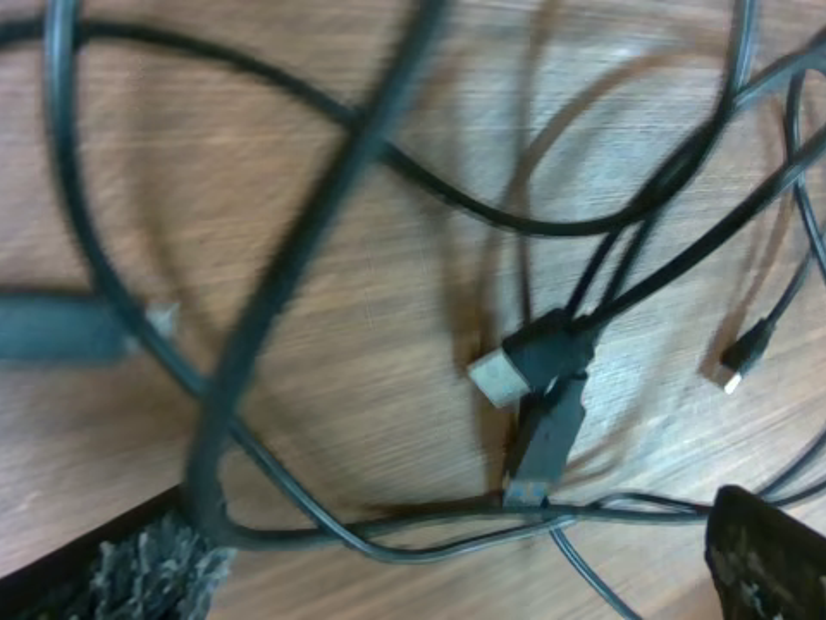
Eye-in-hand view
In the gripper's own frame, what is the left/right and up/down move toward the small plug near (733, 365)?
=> 9.2 centimetres to the right, 3.2 centimetres down
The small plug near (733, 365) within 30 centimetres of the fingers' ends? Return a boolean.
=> True
